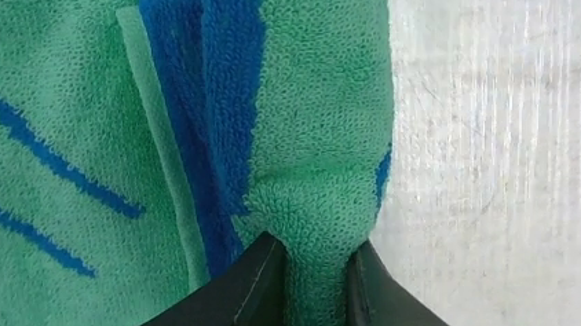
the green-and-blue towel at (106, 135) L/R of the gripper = left
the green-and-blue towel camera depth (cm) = 14
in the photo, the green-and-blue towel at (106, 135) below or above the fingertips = above
